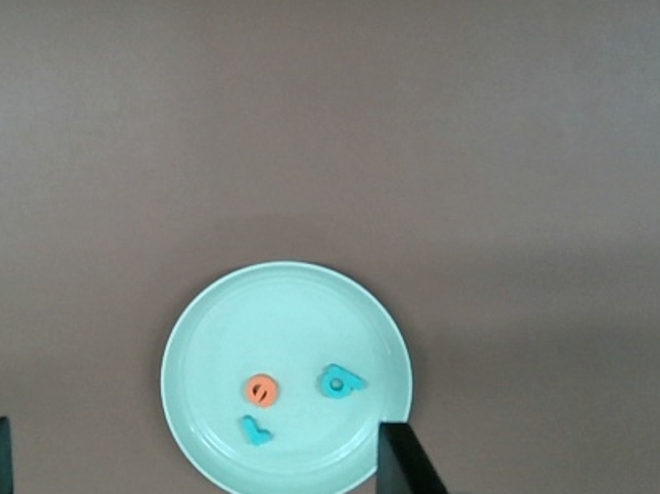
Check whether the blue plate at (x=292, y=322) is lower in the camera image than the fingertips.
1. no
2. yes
1. no

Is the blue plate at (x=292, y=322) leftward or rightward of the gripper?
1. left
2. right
2. right

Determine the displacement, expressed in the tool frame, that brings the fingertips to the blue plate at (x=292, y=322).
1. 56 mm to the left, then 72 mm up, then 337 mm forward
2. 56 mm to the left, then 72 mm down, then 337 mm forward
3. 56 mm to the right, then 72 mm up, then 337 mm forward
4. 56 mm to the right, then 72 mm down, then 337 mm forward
4. 56 mm to the right, then 72 mm down, then 337 mm forward

